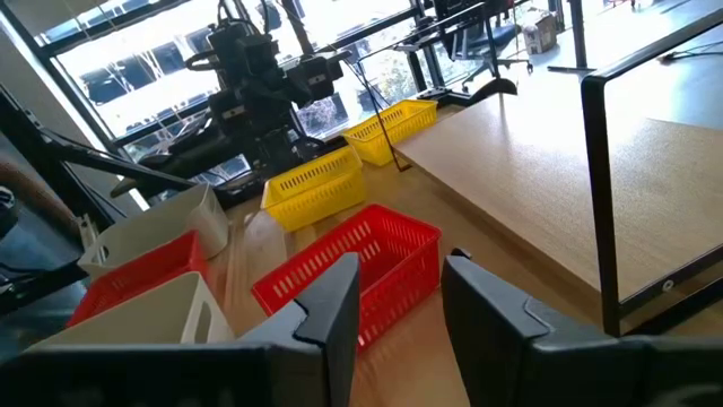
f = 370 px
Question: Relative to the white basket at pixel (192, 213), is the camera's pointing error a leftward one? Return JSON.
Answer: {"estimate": "no"}

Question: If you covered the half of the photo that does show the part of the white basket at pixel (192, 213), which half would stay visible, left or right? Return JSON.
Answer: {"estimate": "right"}

